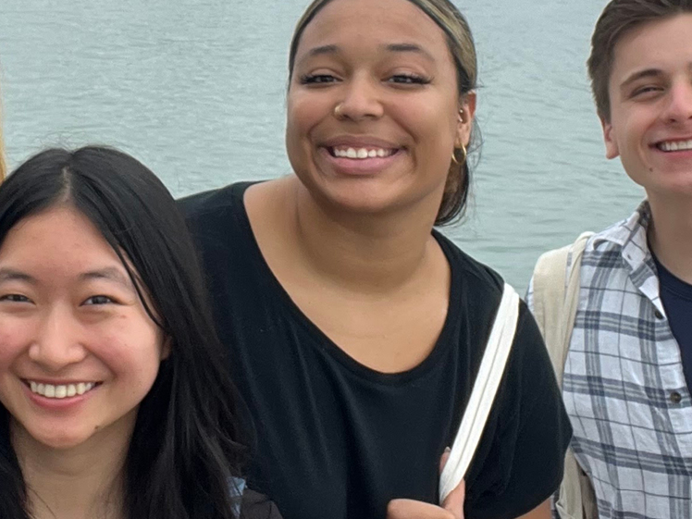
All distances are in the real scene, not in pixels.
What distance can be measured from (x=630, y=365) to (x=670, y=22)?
779 millimetres

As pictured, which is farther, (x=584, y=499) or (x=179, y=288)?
(x=584, y=499)

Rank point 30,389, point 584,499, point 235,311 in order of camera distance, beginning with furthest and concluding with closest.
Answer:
point 584,499 → point 235,311 → point 30,389

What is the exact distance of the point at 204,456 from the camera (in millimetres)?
2713

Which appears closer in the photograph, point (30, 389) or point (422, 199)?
point (30, 389)

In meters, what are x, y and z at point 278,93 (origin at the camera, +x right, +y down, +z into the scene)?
(-1.08, -2.65, 26.61)

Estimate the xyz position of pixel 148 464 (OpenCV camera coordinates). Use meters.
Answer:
(-0.33, 0.34, 2.73)

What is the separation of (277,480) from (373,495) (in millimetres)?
207

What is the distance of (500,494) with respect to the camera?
324 cm

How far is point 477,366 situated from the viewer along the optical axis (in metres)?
3.20

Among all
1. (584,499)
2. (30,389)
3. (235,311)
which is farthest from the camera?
(584,499)

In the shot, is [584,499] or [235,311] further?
[584,499]

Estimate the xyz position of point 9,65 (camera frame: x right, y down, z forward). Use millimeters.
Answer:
(-5931, -3431, 28918)

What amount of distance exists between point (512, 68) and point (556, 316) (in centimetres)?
2515

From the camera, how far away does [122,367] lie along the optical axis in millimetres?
2575

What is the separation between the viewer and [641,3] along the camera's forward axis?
3.81 m

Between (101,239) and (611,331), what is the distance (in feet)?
4.77

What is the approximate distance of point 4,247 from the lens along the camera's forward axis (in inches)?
104

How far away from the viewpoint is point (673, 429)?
355 cm

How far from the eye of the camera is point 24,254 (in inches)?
102

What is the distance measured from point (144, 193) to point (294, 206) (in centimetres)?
64

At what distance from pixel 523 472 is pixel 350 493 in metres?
0.36

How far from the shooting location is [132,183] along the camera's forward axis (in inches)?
105
